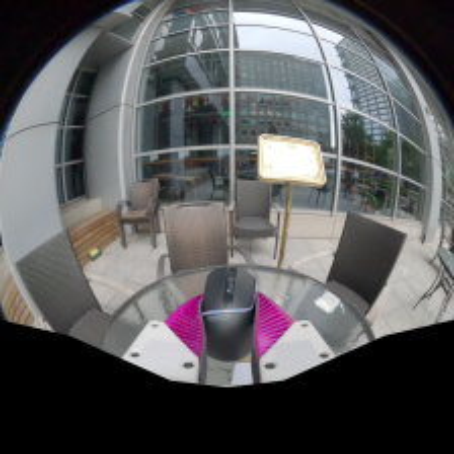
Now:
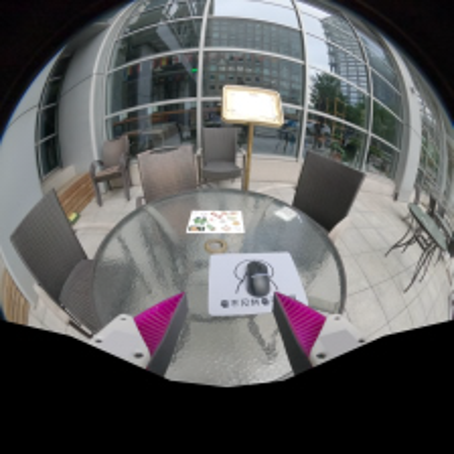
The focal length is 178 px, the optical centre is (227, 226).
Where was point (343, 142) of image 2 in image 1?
[373, 188]
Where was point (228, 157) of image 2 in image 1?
[261, 212]
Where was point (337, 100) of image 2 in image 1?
[366, 142]
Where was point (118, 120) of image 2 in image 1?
[149, 160]
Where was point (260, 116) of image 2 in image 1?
[300, 174]
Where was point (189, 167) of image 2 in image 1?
[219, 227]
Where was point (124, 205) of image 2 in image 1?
[150, 252]
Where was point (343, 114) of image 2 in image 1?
[373, 158]
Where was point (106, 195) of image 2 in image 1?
[131, 238]
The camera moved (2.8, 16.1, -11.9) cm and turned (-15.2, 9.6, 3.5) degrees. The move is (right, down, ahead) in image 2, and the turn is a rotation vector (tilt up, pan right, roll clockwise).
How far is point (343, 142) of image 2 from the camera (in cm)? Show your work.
In image 1: (373, 188)
Lens distortion: too large to triangulate
Depth ≈ 271.0 cm
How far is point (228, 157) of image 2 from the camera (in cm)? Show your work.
In image 1: (261, 212)
Lens distortion: small
Without the rotation = (261, 212) rotated by (15.2, -9.6, -3.5) degrees = (229, 162)
Disparity in y = 162 - 157 = 5 px, too small to triangulate
Depth ≈ 251.8 cm
